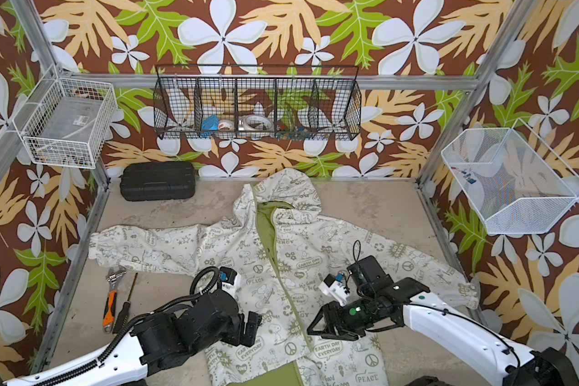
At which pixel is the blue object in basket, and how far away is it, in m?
(212, 123), 0.944 m
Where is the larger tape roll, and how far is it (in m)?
(264, 123), 0.995 m
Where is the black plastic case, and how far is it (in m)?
(140, 181), 1.161 m
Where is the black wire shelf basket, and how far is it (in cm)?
(209, 101), 97.7 cm
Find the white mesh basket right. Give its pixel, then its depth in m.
(516, 184), 0.830 m
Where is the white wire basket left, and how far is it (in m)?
(69, 123), 0.873 m
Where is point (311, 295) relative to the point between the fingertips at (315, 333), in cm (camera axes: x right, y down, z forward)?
1.8, -5.6, 13.8
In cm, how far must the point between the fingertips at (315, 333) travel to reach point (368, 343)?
16.4
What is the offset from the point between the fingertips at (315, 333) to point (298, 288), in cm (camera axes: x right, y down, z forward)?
-1.6, -7.3, 15.8
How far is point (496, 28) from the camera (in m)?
0.866
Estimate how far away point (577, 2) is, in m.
0.689
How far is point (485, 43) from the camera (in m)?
0.892
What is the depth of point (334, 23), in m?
0.846
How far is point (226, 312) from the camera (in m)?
0.552
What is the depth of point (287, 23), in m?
0.851
